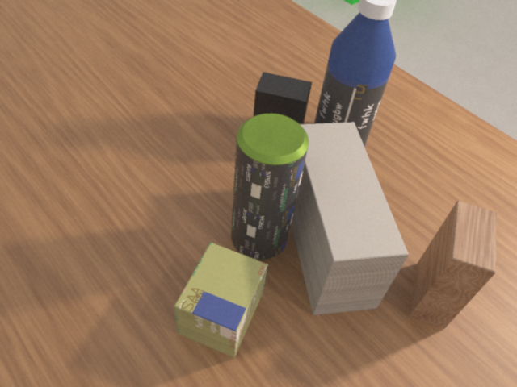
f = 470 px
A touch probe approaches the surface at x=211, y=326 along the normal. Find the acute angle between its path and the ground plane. roughly 0°
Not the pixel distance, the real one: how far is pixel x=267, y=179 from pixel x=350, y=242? roughly 8 centimeters
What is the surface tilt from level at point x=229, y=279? roughly 0°
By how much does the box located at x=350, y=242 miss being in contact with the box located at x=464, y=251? roughly 3 centimeters
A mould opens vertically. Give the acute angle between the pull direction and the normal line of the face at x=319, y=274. roughly 90°
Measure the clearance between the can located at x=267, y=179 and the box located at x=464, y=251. roughly 12 centimeters
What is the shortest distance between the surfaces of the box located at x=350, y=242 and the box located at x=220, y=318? roughly 4 centimeters
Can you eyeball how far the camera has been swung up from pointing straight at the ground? roughly 40°
